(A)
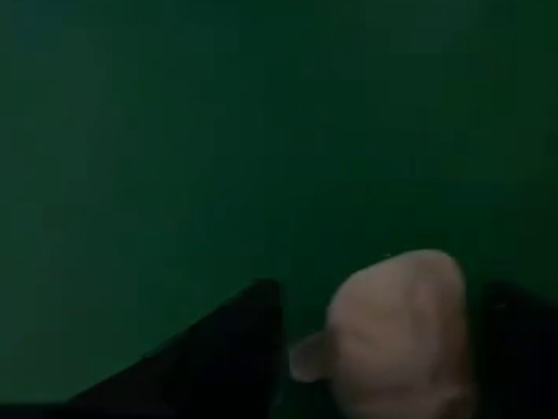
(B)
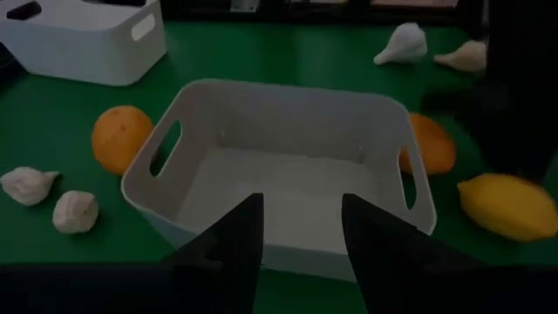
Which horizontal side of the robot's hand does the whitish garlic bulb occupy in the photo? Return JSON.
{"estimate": "left"}
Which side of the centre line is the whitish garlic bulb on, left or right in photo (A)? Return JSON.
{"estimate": "right"}
